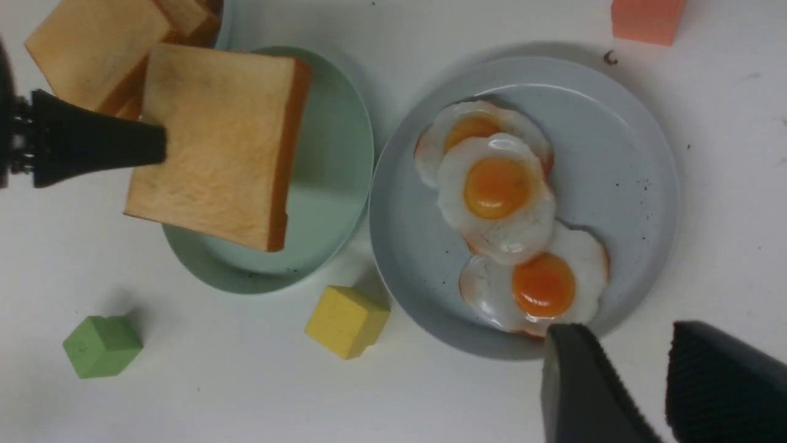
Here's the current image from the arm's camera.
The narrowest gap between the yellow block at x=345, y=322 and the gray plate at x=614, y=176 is 10mm.
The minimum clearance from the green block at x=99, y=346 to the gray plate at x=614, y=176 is 216mm.
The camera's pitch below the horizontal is 66 deg.
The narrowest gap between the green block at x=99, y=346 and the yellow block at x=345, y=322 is 170mm.
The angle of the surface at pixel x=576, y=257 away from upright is 86 deg.
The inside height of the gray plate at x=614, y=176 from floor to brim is 15mm.
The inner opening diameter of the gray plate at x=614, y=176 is 176mm.
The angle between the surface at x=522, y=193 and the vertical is 66 deg.
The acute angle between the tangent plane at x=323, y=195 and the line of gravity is 89 deg.
